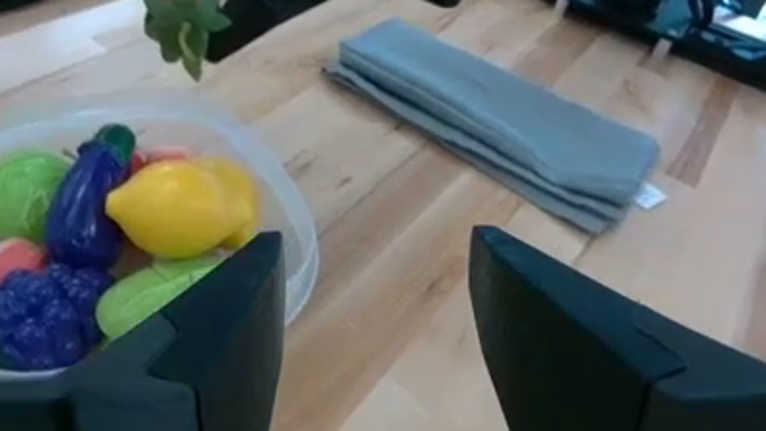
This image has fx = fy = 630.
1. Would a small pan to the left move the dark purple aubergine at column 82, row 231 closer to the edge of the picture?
no
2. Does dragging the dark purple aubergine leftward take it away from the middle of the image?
yes
